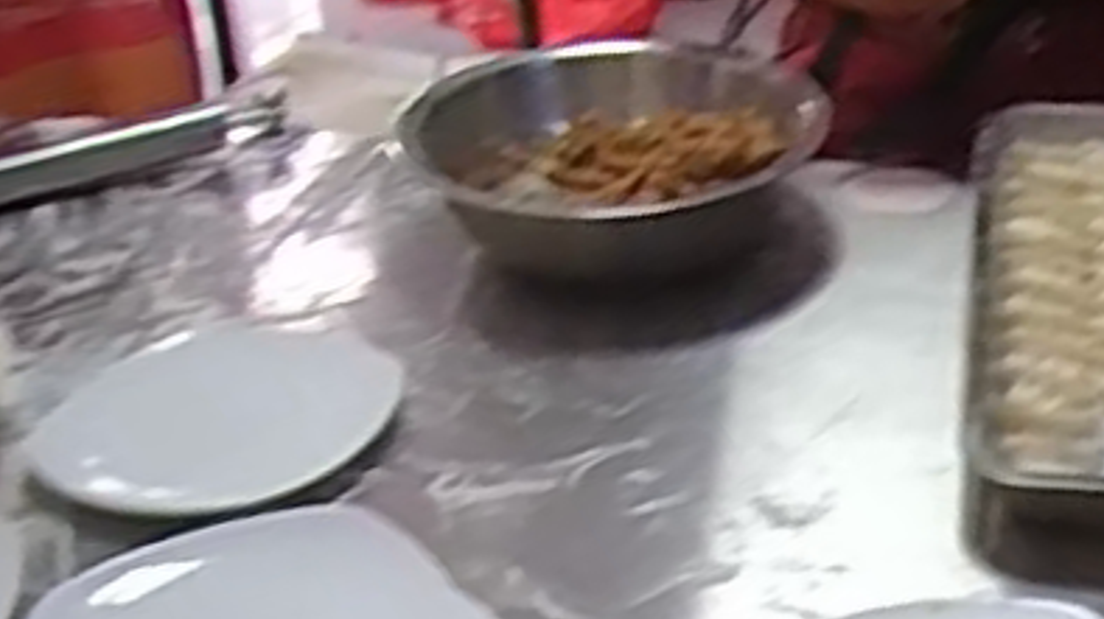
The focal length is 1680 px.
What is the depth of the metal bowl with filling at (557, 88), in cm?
117.7
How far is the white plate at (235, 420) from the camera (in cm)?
94.8
